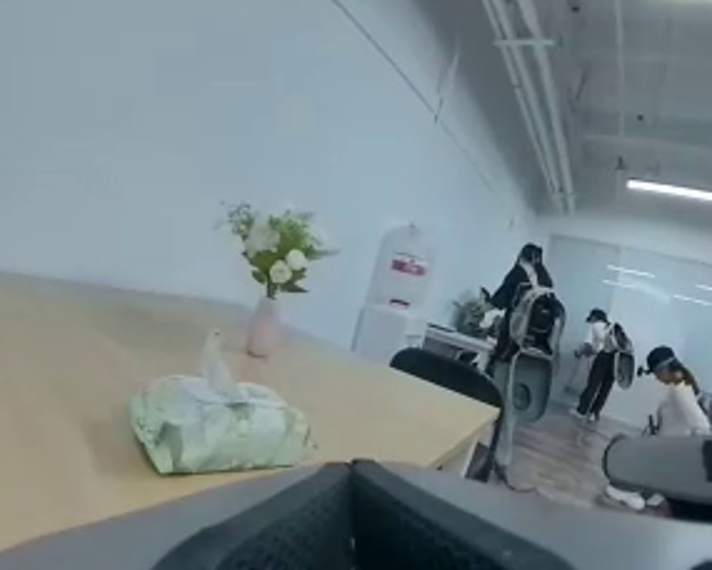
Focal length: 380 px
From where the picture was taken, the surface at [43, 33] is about 67 cm away.
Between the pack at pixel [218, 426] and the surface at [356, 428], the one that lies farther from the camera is the surface at [356, 428].
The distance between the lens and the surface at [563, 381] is 437 cm.
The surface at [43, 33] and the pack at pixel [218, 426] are 107 cm apart.
